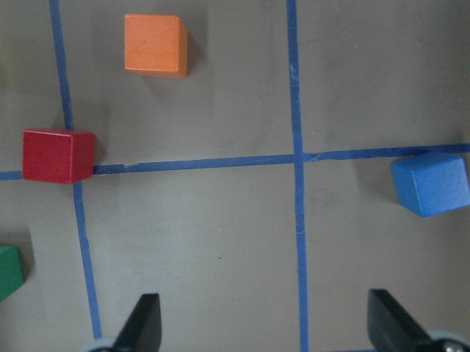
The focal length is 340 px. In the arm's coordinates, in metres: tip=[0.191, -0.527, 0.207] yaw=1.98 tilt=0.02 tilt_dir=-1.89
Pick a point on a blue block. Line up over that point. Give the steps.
Blue block: pixel (431, 183)
Where the gripper would land: (251, 208)
Offset right in the picture ~ 0.169 m
Offset up in the picture ~ 0.031 m
Picture right, in the arm's axes = (cos(yaw), sin(yaw)) = (cos(1.98), sin(1.98)) = (-0.398, 0.917)
Picture up, in the arm's axes = (-sin(yaw), cos(yaw)) = (-0.917, -0.398)
Move = offset right * picture right + offset up * picture up = 0.169 * (-0.398, 0.917) + 0.031 * (-0.917, -0.398) = (-0.096, 0.143) m
New position = tip + move = (0.191, -0.527) + (-0.096, 0.143) = (0.095, -0.384) m
Length of the move = sqrt((-0.096)**2 + 0.143**2) = 0.172 m
Lined up before moving (within 0.02 m)? 0.172 >= 0.02, so no
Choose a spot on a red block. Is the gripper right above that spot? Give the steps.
Red block: pixel (57, 155)
Where the gripper would land: (251, 208)
Offset right in the picture ~ -0.184 m
Offset up in the picture ~ 0.066 m
Picture right, in the arm's axes = (cos(yaw), sin(yaw)) = (cos(1.98), sin(1.98)) = (-0.398, 0.917)
Picture up, in the arm's axes = (-sin(yaw), cos(yaw)) = (-0.917, -0.398)
Move = offset right * picture right + offset up * picture up = -0.184 * (-0.398, 0.917) + 0.066 * (-0.917, -0.398) = (0.013, -0.195) m
New position = tip + move = (0.191, -0.527) + (0.013, -0.195) = (0.204, -0.722) m
Length of the move = sqrt(0.013**2 + (-0.195)**2) = 0.195 m
Lined up (within 0.02 m)? 0.195 >= 0.02, so no
